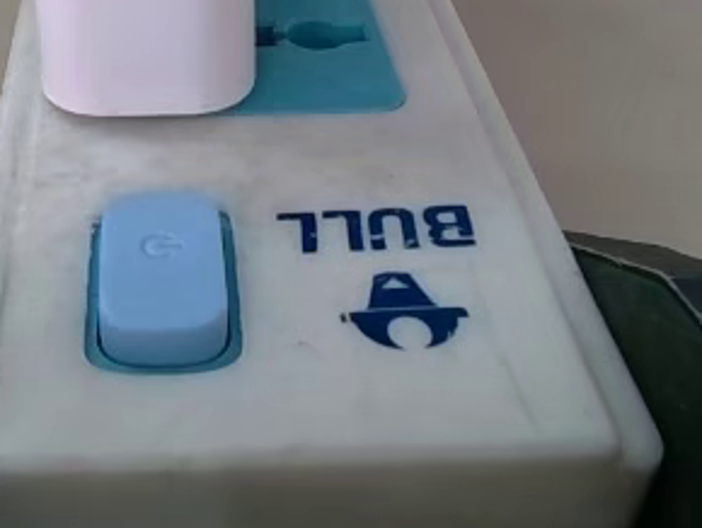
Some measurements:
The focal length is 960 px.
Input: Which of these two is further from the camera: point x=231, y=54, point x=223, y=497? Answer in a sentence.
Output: Of point x=231, y=54 and point x=223, y=497, the one with the larger depth is point x=231, y=54.
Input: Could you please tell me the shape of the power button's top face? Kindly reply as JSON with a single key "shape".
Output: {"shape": "rounded rectangle"}
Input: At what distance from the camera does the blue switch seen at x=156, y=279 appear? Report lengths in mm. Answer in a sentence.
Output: In camera coordinates, the blue switch seen at x=156, y=279 has a depth of 78 mm.
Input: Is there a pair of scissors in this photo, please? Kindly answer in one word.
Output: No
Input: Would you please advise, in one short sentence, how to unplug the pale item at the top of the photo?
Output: Please grip its body firmly and pull it straight out of the socket.
